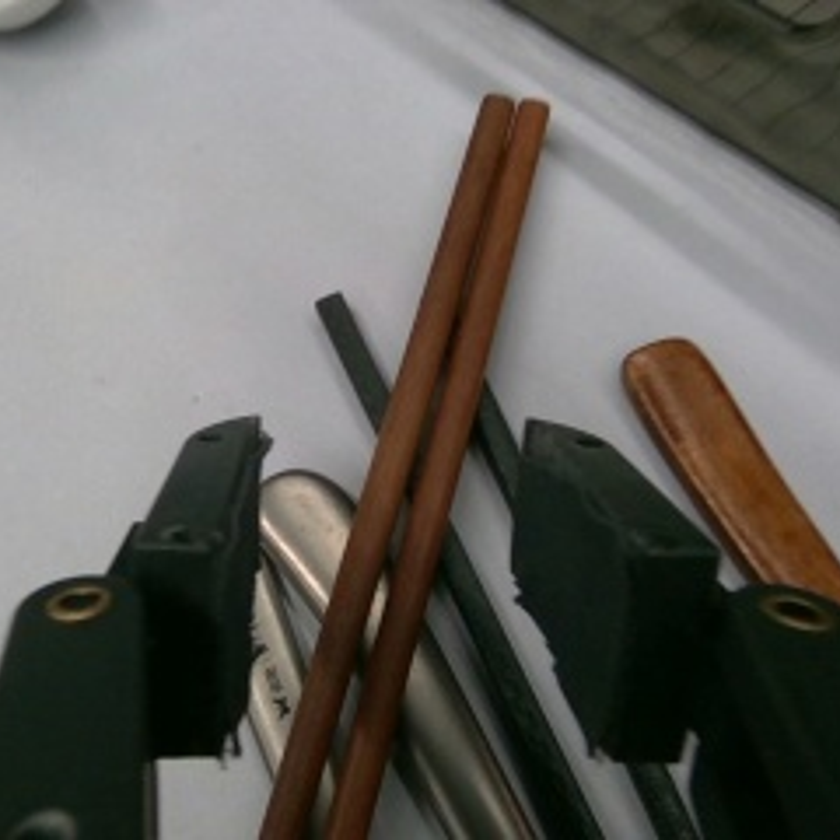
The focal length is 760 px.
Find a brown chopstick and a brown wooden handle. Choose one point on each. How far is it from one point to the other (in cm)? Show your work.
Brown chopstick: at (334, 659), depth ≈ 12.0 cm
Brown wooden handle: at (698, 428), depth ≈ 13.7 cm
Gap in the image plane ≈ 7.5 cm
Depth gap = 13.7 - 12.0 = 1.7 cm
Total distance = sqrt(gap in the image plane^2 + depth gap^2) = sqrt(7.5^2 + 1.7^2) = 7.7 cm
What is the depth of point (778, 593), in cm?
6.8
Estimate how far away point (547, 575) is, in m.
0.088
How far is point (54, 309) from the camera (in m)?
0.174
